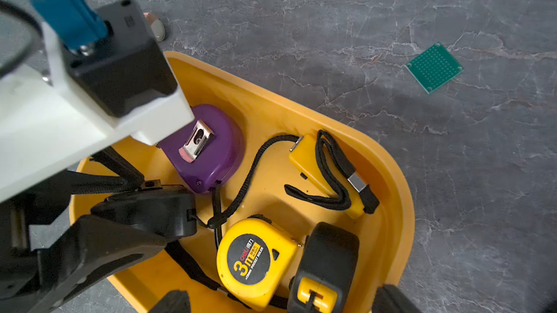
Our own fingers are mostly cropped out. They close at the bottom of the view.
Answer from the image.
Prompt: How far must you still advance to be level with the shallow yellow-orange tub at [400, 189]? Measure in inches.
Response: 2.2 in.

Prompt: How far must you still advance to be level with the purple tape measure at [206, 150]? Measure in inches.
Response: 5.5 in.

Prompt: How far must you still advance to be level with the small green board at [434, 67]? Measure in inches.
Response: 6.0 in.

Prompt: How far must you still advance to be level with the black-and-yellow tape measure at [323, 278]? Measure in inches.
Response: 1.6 in.

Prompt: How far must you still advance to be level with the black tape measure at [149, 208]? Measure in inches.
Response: 4.0 in.

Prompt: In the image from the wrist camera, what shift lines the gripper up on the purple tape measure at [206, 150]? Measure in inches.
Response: Left: 2.6 in, then up: 0.0 in.

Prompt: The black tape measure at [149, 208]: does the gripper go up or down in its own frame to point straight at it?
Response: Down.

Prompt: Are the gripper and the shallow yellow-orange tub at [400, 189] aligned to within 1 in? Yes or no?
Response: No.

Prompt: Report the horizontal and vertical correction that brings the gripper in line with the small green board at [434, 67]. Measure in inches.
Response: Right: 4.8 in, then up: 2.5 in.

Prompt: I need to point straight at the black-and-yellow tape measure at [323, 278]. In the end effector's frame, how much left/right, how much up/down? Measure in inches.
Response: Right: 0.9 in, then down: 1.2 in.

